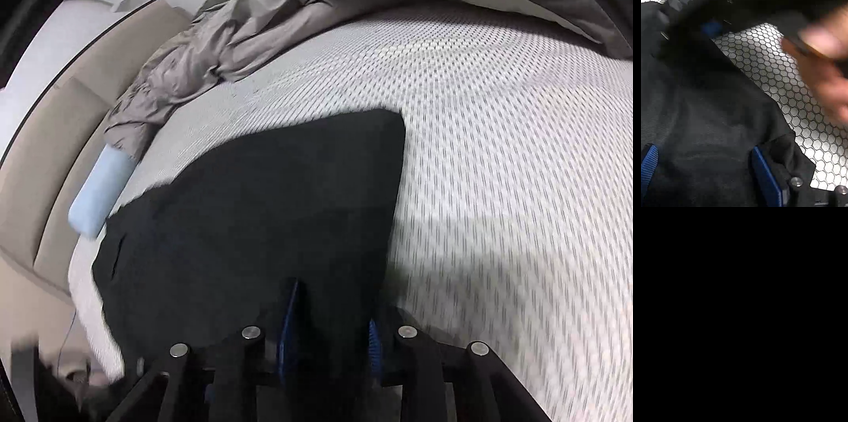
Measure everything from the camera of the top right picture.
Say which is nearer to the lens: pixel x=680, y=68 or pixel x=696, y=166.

pixel x=696, y=166

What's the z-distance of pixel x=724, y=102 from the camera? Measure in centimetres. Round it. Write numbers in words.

fourteen centimetres

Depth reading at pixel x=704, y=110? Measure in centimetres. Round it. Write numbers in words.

thirteen centimetres

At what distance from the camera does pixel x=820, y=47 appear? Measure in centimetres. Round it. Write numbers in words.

seven centimetres

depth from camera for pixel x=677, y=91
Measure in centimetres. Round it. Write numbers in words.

thirteen centimetres

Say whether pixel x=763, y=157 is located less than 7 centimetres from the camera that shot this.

no

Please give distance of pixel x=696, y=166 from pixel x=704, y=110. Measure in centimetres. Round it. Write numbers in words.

four centimetres

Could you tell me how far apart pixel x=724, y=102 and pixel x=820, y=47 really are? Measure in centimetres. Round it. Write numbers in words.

nine centimetres

